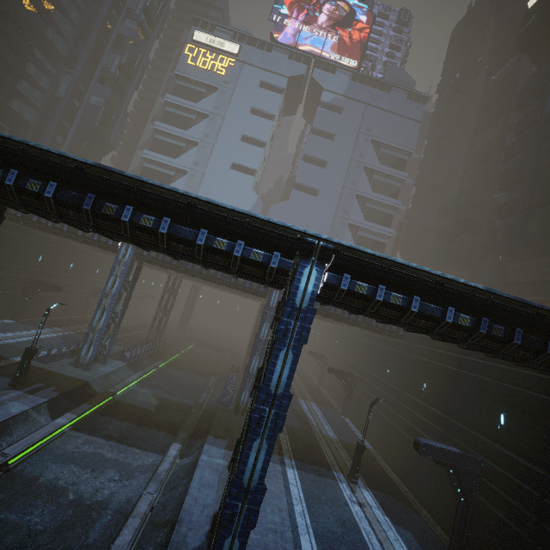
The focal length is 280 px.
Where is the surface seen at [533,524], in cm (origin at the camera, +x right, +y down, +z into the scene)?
(1110, 1073, 1182)

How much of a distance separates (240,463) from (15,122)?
54.6 m

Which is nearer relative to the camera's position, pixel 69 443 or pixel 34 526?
pixel 34 526

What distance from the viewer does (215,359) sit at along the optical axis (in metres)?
45.5

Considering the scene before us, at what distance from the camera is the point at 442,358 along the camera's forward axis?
20.0 m

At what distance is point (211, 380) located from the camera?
104 feet

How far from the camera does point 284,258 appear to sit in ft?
32.3

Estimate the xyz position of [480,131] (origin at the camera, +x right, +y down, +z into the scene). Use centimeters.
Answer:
(3646, -2550, 4872)

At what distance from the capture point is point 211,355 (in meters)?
47.8

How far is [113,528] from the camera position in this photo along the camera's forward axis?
36.9 feet

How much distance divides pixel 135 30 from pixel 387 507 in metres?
72.1

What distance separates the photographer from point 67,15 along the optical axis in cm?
4169

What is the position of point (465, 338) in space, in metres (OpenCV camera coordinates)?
(7.26, 2.41, 10.49)

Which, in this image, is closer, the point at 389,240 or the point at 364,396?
the point at 364,396

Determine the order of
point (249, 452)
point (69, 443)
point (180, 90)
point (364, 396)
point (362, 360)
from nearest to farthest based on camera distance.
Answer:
point (249, 452), point (69, 443), point (364, 396), point (362, 360), point (180, 90)

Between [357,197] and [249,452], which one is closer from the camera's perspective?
[249,452]

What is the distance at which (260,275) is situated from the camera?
10.2 meters

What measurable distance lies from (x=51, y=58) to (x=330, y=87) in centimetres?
4714

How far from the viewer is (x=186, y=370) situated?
1369 inches

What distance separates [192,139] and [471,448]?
57.4 meters

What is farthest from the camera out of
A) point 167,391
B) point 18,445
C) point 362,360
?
point 362,360

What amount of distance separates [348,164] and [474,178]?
21199mm

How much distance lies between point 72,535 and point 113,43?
65479 millimetres
